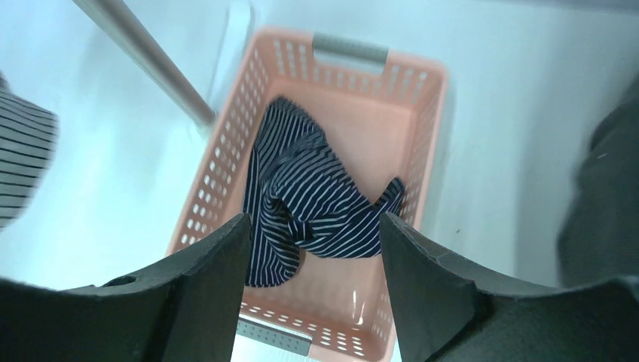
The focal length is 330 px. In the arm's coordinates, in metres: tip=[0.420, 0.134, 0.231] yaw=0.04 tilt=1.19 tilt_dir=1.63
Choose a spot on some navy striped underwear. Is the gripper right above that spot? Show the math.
Navy striped underwear: at (307, 207)
Going straight down, the gripper lands at: (320, 250)
Gap right in the picture ≈ -0.011 m
Gap up in the picture ≈ 0.033 m
Picture right, in the arm's axes = (cos(yaw), sin(yaw)) = (cos(0.04), sin(0.04)) = (0.999, 0.040)
Picture up, in the arm's axes = (-sin(yaw), cos(yaw)) = (-0.040, 0.999)
Move = gap right × picture right + gap up × picture up = -0.011 × (0.999, 0.040) + 0.033 × (-0.040, 0.999) = (-0.012, 0.033) m
New position = tip + move = (0.420, 0.134) + (-0.012, 0.033) = (0.408, 0.167) m
Distance to move = √((-0.012)² + 0.033²) = 0.035 m
Lined up (within 0.02 m)? 0.035 ≥ 0.02, so no
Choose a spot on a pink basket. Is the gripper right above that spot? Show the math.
Pink basket: at (376, 111)
Going straight down, the gripper lands at: (320, 250)
Gap right in the picture ≈ 0.067 m
Gap up in the picture ≈ 0.176 m
Picture right, in the arm's axes = (cos(yaw), sin(yaw)) = (cos(0.04), sin(0.04)) = (0.999, 0.040)
Picture up, in the arm's axes = (-sin(yaw), cos(yaw)) = (-0.040, 0.999)
Move = gap right × picture right + gap up × picture up = 0.067 × (0.999, 0.040) + 0.176 × (-0.040, 0.999) = (0.060, 0.179) m
New position = tip + move = (0.420, 0.134) + (0.060, 0.179) = (0.480, 0.313) m
Distance to move = √(0.060² + 0.179²) = 0.189 m
Lined up (within 0.02 m)? 0.189 ≥ 0.02, so no
